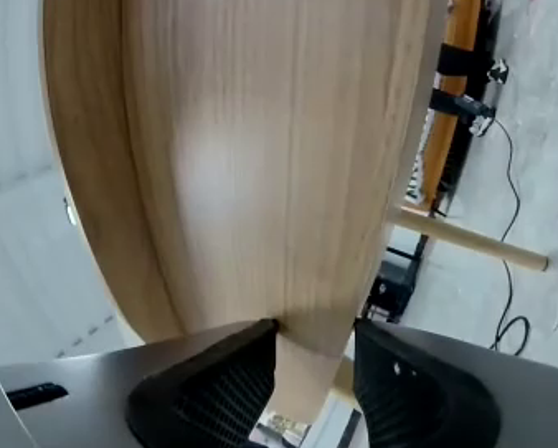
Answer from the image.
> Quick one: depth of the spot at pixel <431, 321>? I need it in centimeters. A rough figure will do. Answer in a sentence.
The distance from the camera to the spot at pixel <431, 321> is 110 centimeters.
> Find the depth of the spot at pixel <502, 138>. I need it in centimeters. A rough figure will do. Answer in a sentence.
The distance between the lens and the spot at pixel <502, 138> is 79 centimeters.
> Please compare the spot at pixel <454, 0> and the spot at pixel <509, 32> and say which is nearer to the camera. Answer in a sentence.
Checking the spot at pixel <454, 0> against the spot at pixel <509, 32>, the one with less depth is the spot at pixel <509, 32>.
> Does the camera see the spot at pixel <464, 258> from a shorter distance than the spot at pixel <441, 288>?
yes
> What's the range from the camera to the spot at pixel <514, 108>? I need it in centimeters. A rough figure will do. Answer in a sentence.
Along the camera's viewing axis, the spot at pixel <514, 108> is 68 centimeters out.
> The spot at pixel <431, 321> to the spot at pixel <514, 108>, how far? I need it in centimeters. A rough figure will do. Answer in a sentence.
The actual distance between the spot at pixel <431, 321> and the spot at pixel <514, 108> is close to 108 centimeters.
